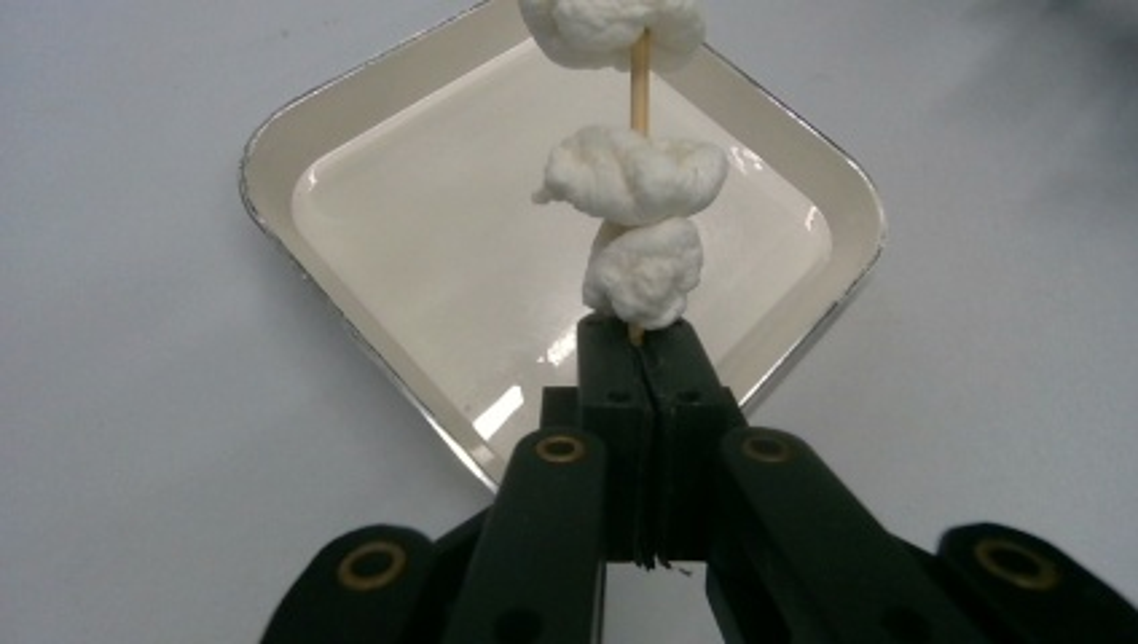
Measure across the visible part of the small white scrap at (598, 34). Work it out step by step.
Actual size ≈ 2.9 cm
Edges: (532, 34), (704, 34)
Apparent size = 704 − 532 = 172 px
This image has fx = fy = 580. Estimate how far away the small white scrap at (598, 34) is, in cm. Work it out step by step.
Depth = focal length × actual size ÷ apparent size = 580 × 2.9 ÷ 172 = 9.8 cm
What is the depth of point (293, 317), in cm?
16.2
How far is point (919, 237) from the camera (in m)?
0.200
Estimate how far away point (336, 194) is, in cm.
17.8
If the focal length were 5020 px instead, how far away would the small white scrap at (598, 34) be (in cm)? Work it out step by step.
Depth = focal length × actual size ÷ apparent size = 5020 × 2.9 ÷ 172 = 84.6 cm
